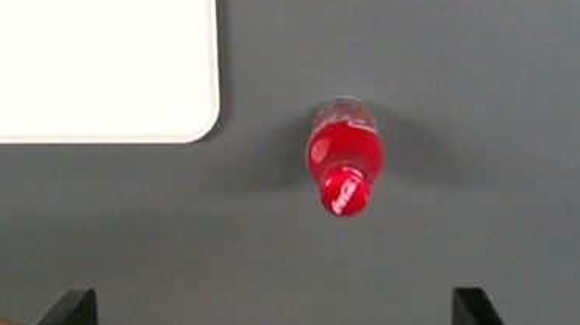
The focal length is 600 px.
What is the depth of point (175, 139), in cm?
52.2
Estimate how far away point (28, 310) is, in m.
0.557
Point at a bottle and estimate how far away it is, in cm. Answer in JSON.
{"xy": [346, 146], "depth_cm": 38.4}
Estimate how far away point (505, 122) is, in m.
0.512
